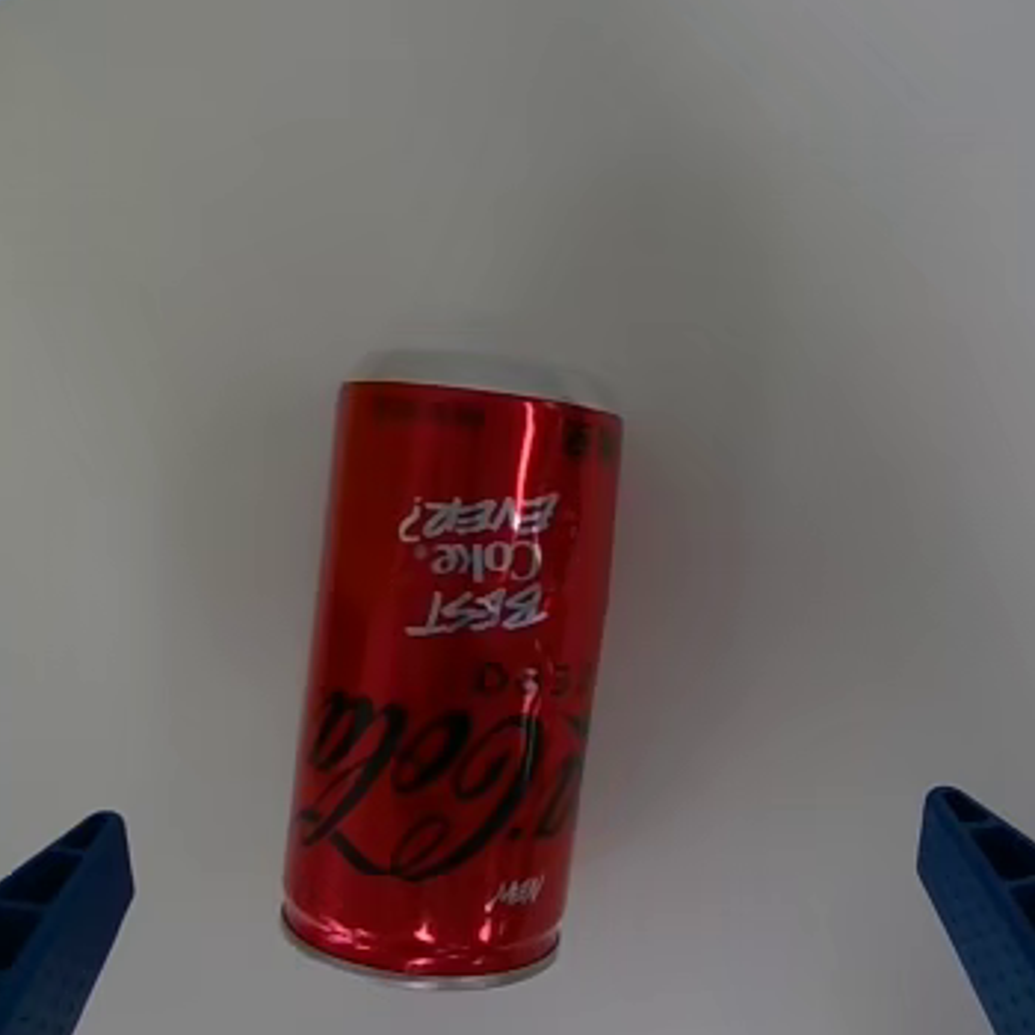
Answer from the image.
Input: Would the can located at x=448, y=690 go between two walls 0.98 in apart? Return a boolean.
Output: False
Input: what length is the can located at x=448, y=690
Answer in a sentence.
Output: At full length, the can located at x=448, y=690 measures close to 4.7 in.
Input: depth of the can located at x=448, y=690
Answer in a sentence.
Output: The range from the camera to the can located at x=448, y=690 is 7.5 in.
